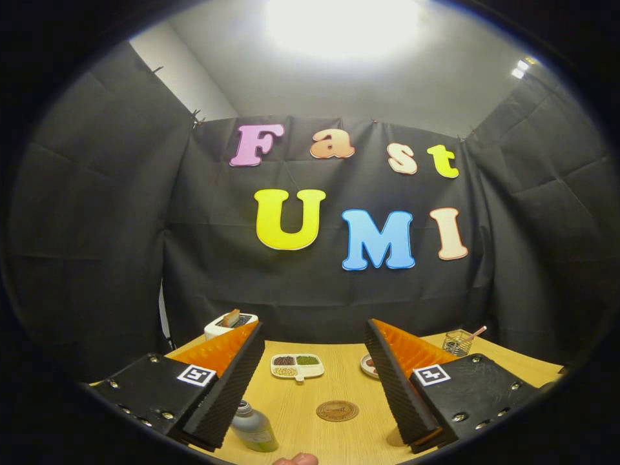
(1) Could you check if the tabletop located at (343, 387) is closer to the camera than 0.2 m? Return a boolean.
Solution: false
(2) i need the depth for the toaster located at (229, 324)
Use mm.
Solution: That's 479 mm.
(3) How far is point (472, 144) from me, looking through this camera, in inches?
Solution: 36.2 in.
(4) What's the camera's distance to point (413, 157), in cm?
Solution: It's about 98.8 cm away.
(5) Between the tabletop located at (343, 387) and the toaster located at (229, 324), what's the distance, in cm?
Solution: Roughly 34.8 cm.
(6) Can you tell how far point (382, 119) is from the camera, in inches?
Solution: It's roughly 47.8 in from the lens.
